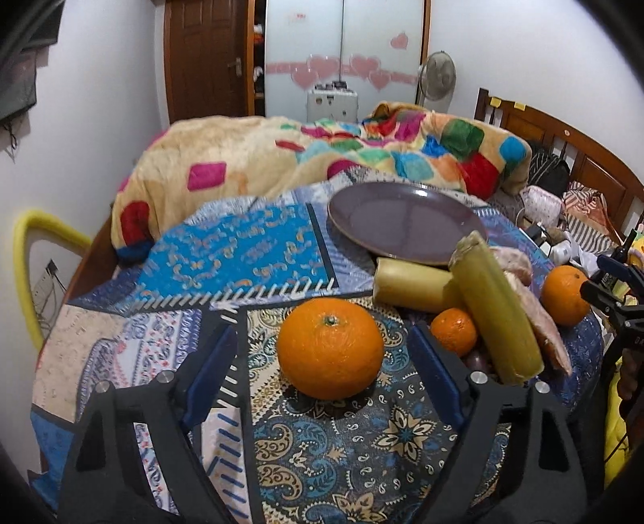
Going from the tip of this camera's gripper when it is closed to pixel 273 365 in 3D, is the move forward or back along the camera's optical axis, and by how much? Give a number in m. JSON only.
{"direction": "forward", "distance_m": 0.023}

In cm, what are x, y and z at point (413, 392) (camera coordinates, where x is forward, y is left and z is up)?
(13.6, -5.9, -8.6)

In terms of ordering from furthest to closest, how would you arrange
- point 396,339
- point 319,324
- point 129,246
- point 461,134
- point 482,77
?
point 482,77, point 461,134, point 129,246, point 396,339, point 319,324

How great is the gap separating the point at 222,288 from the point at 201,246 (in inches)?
2.98

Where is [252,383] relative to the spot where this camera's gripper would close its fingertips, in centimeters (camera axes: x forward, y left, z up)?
(1.2, 4.6, -4.5)

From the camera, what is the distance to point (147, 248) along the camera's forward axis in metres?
0.490

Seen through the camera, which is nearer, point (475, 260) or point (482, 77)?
point (475, 260)

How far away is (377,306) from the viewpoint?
195mm

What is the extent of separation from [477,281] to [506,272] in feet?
0.142

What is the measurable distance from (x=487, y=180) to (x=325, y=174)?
476 mm

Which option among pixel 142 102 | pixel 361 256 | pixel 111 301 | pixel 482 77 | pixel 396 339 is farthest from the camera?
pixel 142 102

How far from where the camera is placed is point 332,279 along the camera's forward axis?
219mm

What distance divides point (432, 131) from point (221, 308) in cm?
86.7

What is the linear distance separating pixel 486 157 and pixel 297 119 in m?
1.665

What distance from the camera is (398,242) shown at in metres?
0.253

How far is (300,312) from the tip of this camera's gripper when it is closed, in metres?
0.017

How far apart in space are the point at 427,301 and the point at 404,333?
3.0 centimetres

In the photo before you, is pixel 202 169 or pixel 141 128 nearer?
pixel 202 169

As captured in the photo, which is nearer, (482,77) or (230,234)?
(230,234)

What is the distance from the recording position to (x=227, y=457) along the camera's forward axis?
3.94 inches

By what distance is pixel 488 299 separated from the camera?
0.432 ft

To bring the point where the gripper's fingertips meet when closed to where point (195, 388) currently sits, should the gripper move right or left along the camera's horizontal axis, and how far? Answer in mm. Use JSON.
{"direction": "left", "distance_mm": 39}

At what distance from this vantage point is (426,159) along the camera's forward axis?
61.0 centimetres

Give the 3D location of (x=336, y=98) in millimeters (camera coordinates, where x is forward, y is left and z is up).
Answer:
(1450, -95, 1119)

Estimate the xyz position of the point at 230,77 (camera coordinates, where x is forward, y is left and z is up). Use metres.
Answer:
(1.832, 0.921, 1.812)

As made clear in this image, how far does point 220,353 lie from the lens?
0.085 metres

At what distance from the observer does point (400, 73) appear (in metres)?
1.648
